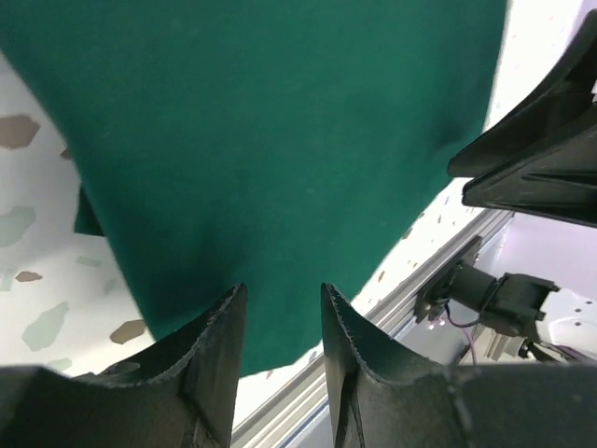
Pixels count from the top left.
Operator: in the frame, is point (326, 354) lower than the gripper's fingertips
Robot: yes
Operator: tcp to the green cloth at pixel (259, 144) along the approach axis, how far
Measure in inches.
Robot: 1.7 inches
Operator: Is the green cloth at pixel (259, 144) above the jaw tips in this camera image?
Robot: yes
